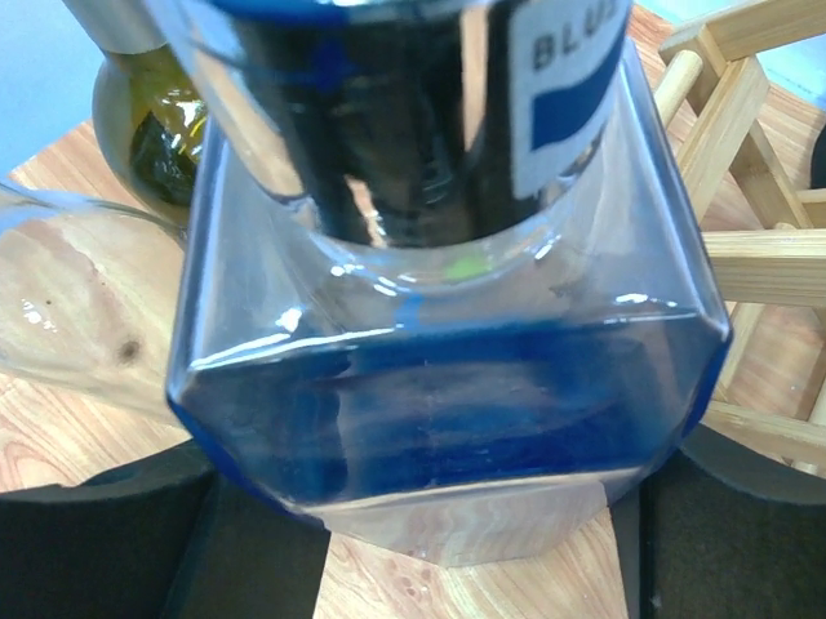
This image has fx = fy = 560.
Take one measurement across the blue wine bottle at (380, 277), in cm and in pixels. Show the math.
Actual span ≈ 6.3 cm
Opposite edges: (181, 289), (707, 259)
Span in the image = √((707 - 181)² + (289 - 259)²) = 527 px
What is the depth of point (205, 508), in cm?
7.3
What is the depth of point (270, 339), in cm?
6.1
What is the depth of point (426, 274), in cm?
6.1
